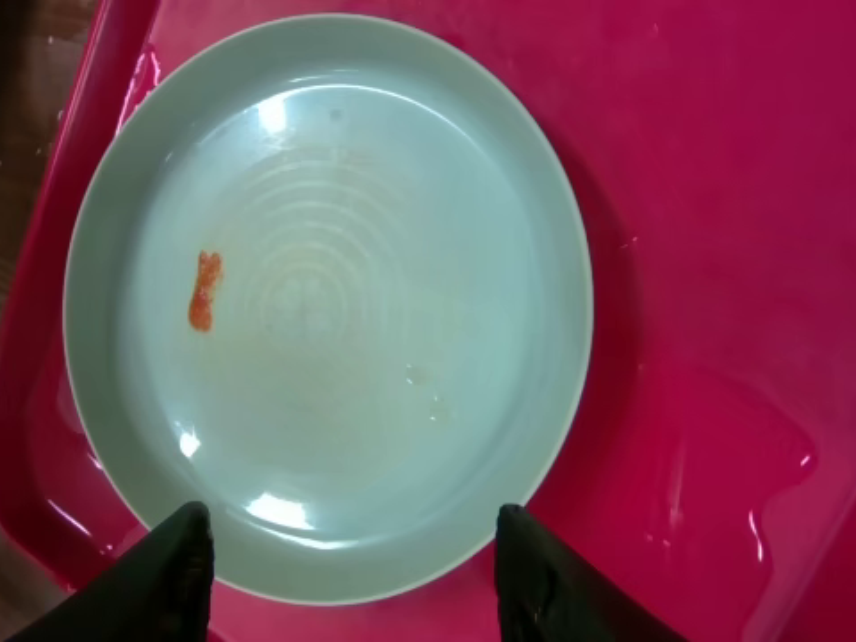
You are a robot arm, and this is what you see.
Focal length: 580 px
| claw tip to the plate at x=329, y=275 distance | 0.114 m |
